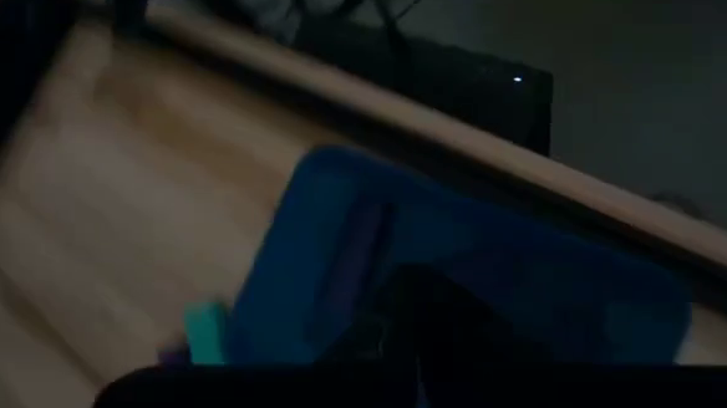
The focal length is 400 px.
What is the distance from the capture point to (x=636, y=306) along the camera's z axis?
201mm

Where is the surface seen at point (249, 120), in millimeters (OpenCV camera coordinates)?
(-86, -64, 310)

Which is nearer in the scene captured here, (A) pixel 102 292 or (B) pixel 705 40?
(A) pixel 102 292

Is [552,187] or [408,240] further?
[408,240]

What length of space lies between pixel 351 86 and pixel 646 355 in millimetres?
233

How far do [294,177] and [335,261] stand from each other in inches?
2.75

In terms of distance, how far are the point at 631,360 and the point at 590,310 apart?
0.097ft

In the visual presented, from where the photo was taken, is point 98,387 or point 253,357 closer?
point 253,357

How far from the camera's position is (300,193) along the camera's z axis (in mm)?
218

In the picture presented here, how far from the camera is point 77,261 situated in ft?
1.09

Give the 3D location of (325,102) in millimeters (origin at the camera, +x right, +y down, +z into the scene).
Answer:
(-26, -69, 277)

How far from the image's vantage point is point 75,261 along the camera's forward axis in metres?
0.34

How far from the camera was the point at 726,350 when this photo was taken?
0.643ft

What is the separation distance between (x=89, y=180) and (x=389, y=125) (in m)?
0.27

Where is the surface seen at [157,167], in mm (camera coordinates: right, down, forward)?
(-165, -29, 328)

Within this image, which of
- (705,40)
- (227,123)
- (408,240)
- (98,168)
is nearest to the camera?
(408,240)

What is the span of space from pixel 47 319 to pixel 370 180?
0.971ft

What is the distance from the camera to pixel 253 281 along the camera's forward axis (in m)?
0.21

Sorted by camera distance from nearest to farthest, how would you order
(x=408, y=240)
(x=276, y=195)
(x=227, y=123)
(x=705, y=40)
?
(x=408, y=240) < (x=276, y=195) < (x=227, y=123) < (x=705, y=40)

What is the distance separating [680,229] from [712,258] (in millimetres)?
19

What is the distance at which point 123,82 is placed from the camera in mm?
358

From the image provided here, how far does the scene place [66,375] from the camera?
31.5 centimetres

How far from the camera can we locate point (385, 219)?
256 mm
